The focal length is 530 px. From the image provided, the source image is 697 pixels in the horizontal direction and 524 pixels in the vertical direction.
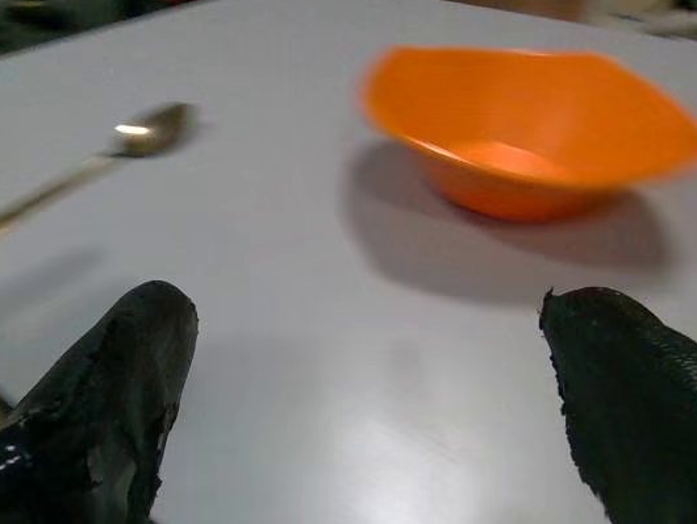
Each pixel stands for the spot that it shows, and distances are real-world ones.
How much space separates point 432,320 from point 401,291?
0.082 ft

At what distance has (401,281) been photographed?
0.286 metres

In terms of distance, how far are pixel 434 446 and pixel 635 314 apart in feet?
0.472

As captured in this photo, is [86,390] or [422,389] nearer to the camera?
[86,390]

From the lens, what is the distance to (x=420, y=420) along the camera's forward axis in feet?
0.711

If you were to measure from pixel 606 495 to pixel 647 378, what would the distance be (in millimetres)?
24

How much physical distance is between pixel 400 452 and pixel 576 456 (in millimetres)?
122

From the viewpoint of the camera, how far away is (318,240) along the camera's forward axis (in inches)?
12.22

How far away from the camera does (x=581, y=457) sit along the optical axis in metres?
0.090

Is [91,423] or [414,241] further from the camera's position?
[414,241]

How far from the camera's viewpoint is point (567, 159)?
375 millimetres

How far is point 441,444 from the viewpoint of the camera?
208 millimetres

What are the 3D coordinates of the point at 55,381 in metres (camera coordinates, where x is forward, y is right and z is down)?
(0.064, -0.036, 0.015)

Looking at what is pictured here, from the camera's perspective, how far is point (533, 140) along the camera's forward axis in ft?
1.276

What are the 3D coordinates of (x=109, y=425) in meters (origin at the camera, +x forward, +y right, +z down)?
(0.065, -0.030, 0.020)

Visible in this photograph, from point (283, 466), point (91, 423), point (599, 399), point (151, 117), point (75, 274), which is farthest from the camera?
point (151, 117)

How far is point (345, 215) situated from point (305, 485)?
17.4cm

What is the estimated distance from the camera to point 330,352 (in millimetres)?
245

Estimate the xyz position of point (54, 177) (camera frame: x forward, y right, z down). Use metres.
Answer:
(0.360, -0.202, -0.058)

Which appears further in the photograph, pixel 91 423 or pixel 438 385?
pixel 438 385

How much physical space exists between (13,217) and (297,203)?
175mm

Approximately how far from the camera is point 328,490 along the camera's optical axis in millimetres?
194

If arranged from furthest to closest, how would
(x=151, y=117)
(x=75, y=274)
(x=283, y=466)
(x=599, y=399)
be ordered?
(x=151, y=117)
(x=75, y=274)
(x=283, y=466)
(x=599, y=399)
